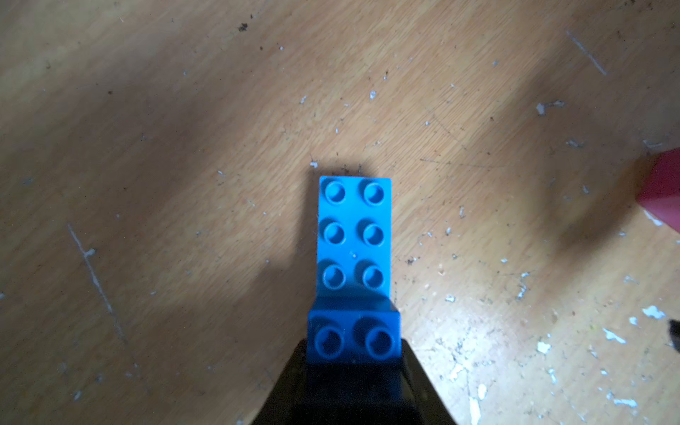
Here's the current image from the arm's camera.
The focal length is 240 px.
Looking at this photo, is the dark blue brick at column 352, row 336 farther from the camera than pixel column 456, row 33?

no

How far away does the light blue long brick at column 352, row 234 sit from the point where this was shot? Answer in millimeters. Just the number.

95

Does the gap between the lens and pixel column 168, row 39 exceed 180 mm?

no

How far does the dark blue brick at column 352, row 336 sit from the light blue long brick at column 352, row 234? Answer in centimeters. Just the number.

3.4

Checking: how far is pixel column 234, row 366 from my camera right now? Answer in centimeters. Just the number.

11.0

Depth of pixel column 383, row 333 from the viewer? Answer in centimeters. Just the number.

8.1

